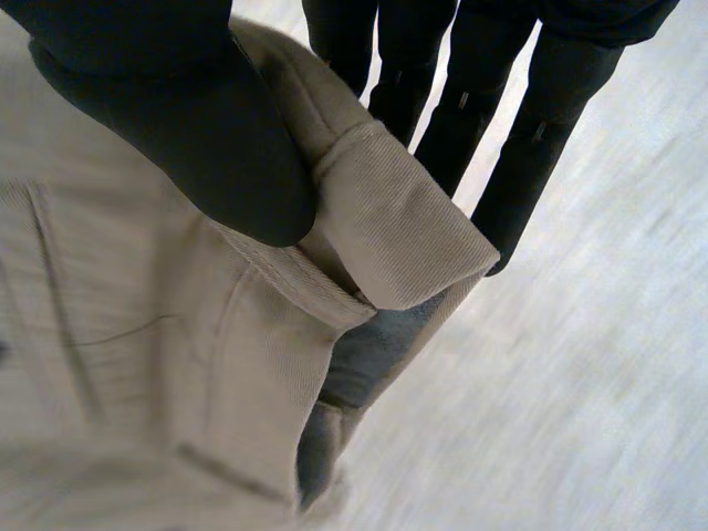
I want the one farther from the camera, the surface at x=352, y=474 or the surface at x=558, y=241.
the surface at x=558, y=241
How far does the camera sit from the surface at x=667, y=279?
about 54.0cm
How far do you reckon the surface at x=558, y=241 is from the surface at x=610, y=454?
about 25.2cm
